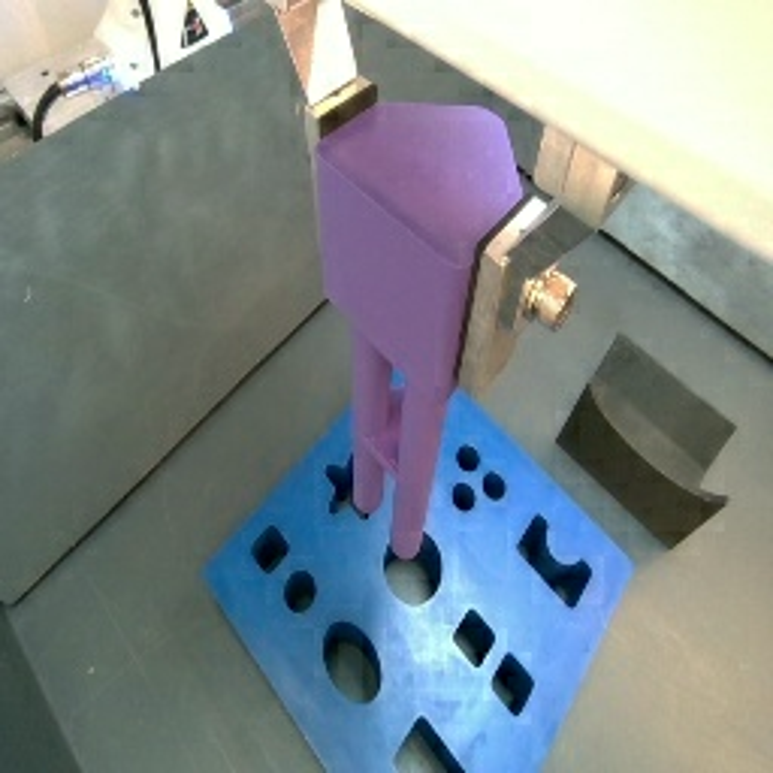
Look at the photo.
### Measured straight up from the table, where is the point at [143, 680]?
Approximately 0.000 m.

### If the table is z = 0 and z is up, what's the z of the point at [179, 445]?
Approximately 0.000 m.

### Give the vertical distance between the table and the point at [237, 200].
Approximately 0.101 m.

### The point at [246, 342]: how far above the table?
Approximately 0.026 m.

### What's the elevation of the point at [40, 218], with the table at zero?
Approximately 0.158 m.

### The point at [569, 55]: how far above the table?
Approximately 0.350 m.

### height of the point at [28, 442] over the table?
Approximately 0.077 m.

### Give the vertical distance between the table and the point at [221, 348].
Approximately 0.036 m.

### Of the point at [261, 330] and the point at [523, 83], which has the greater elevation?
The point at [523, 83].

